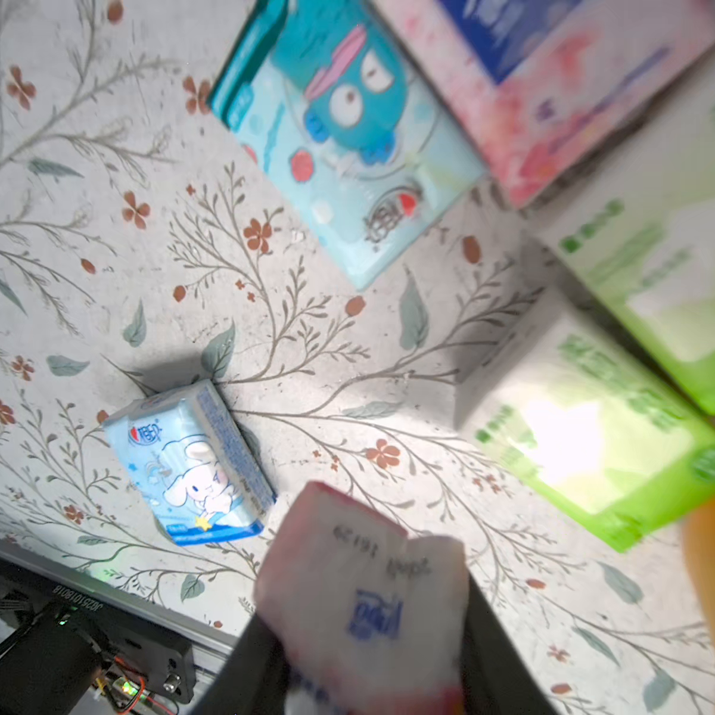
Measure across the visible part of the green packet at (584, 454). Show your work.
True size ≈ 5.2 cm
Opposite edges: (548, 499), (651, 373)
Size in pixels = √((651 − 548)² + (499 − 373)²) = 163 px
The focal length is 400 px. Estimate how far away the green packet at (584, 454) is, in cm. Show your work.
Depth = focal length × true size ÷ size in pixels = 400 × 5.2 ÷ 163 = 12.8 cm
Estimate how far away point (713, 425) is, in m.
0.118
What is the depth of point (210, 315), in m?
0.185
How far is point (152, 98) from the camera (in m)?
0.154
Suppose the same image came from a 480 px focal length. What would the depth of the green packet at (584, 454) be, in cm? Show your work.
Depth = focal length × true size ÷ size in pixels = 480 × 5.2 ÷ 163 = 15.3 cm
